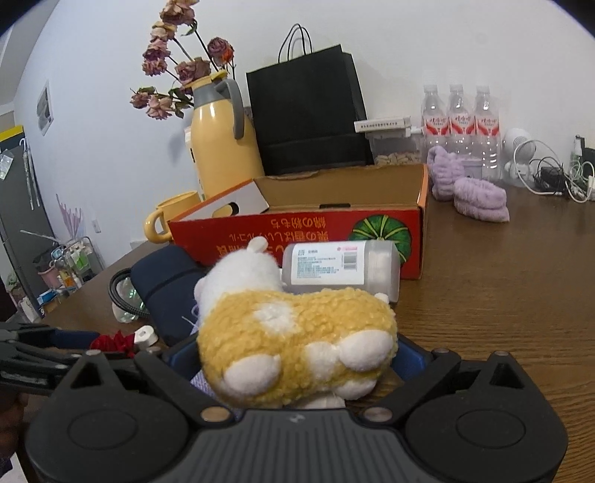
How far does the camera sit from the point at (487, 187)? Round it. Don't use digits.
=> Thirty-two centimetres.
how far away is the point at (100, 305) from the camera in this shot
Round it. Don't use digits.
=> Thirty-four centimetres.
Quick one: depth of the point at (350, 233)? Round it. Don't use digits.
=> Twenty-five centimetres.
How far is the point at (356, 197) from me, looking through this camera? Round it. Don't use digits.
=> Forty-five centimetres.
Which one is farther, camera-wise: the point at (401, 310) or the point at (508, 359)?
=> The point at (401, 310).
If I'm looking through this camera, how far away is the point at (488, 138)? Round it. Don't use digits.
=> Forty-five centimetres.
